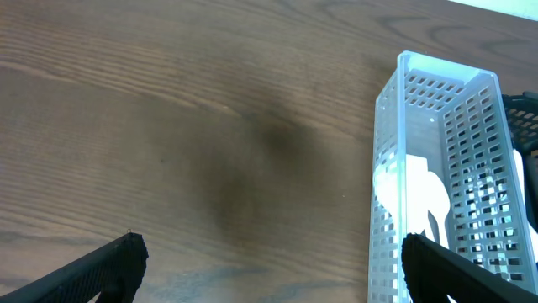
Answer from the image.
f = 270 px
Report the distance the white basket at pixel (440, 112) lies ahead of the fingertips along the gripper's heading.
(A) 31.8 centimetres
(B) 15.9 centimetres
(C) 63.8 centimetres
A
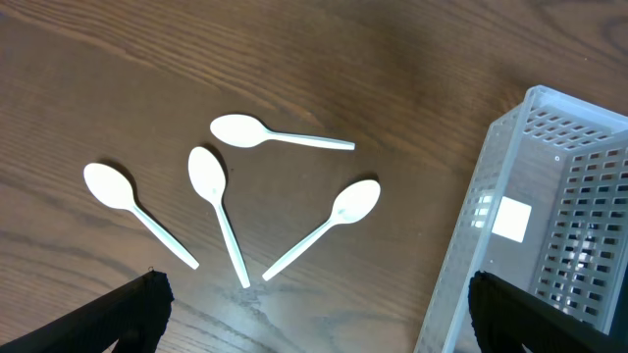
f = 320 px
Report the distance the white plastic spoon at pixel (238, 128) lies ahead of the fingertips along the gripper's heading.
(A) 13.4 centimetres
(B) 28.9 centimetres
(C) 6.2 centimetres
B
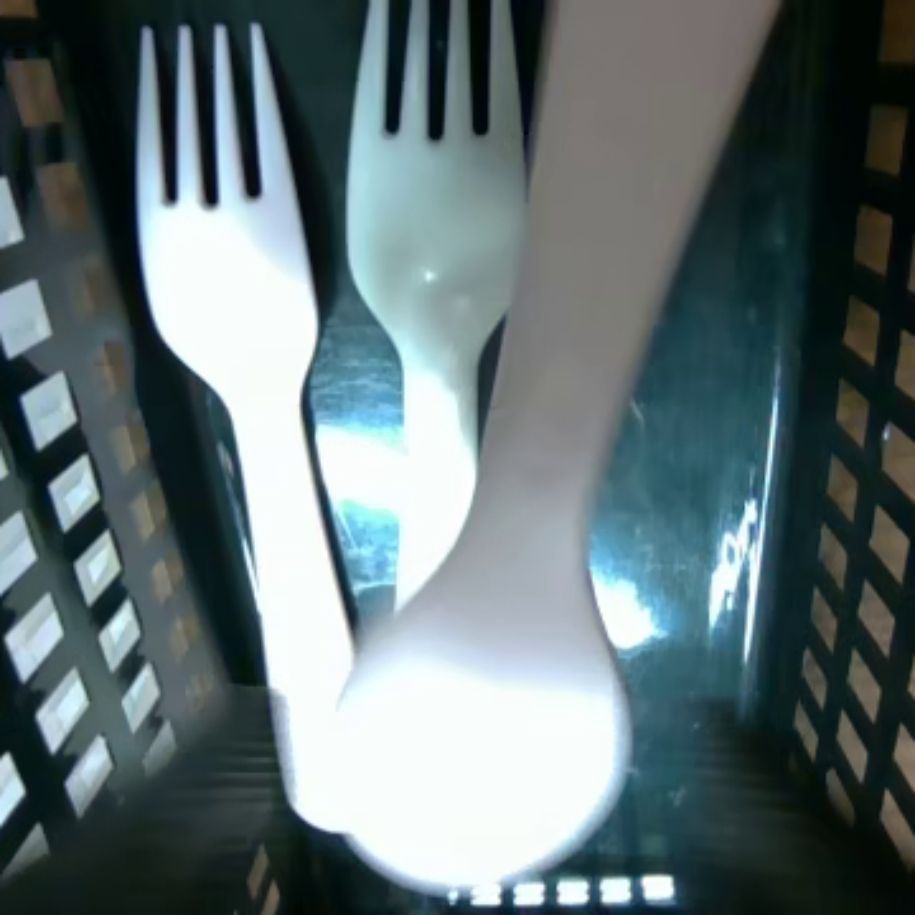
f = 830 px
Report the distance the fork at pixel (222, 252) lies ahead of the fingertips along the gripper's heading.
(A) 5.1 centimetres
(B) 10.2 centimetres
A
